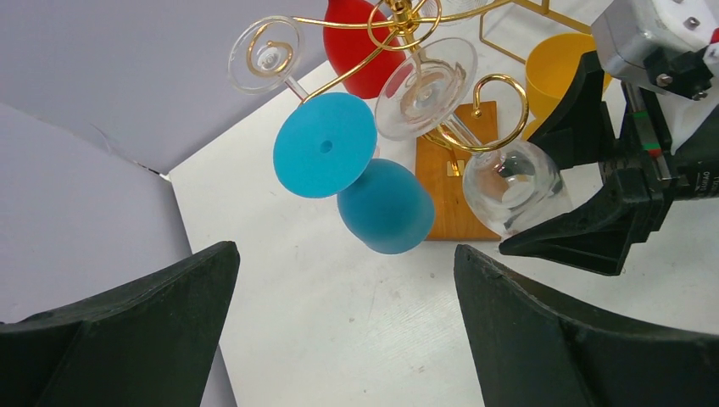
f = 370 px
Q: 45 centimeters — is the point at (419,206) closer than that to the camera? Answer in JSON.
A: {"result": true}
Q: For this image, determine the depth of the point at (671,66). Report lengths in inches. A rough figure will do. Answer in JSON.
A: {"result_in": 6}
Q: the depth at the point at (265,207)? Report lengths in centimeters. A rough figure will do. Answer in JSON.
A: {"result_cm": 66}
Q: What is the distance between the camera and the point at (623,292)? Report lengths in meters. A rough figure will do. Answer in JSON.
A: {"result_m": 0.44}
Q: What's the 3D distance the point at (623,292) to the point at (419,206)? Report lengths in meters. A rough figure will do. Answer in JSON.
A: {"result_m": 0.31}
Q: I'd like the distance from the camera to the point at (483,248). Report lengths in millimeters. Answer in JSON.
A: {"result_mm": 513}
